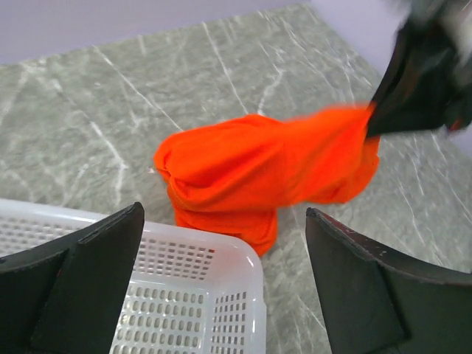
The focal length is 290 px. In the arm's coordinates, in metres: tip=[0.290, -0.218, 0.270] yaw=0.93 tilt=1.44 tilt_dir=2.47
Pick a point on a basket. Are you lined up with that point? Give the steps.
Basket: pixel (194, 300)
Going straight down, the gripper lands at: (184, 296)
Error right in the picture ≈ 0.014 m
Error up in the picture ≈ -0.003 m
Picture right, in the arm's axes = (cos(yaw), sin(yaw)) = (cos(0.93), sin(0.93)) = (0.598, 0.802)
Picture up, in the arm's axes = (-sin(yaw), cos(yaw)) = (-0.802, 0.598)
Move = error right * picture right + error up * picture up = 0.014 * (0.598, 0.802) + (-0.003) * (-0.802, 0.598) = (0.011, 0.009) m
Target = tip + move = (0.290, -0.218) + (0.011, 0.009) = (0.301, -0.209) m
Distance to move = sqrt(0.011^2 + 0.009^2) = 0.014 m
Lined up (within 0.02 m)? 0.014 < 0.02, so yes
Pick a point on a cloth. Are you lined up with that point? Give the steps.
Cloth: pixel (231, 171)
Going straight down, the gripper lands at: (184, 296)
Error right in the picture ≈ 0.031 m
Error up in the picture ≈ 0.113 m
Picture right, in the arm's axes = (cos(yaw), sin(yaw)) = (cos(0.93), sin(0.93)) = (0.598, 0.802)
Picture up, in the arm's axes = (-sin(yaw), cos(yaw)) = (-0.802, 0.598)
Move = error right * picture right + error up * picture up = 0.031 * (0.598, 0.802) + 0.113 * (-0.802, 0.598) = (-0.072, 0.092) m
Target = tip + move = (0.290, -0.218) + (-0.072, 0.092) = (0.218, -0.126) m
Distance to move = sqrt((-0.072)^2 + 0.092^2) = 0.117 m
Lined up (within 0.02 m)? 0.117 >= 0.02, so no
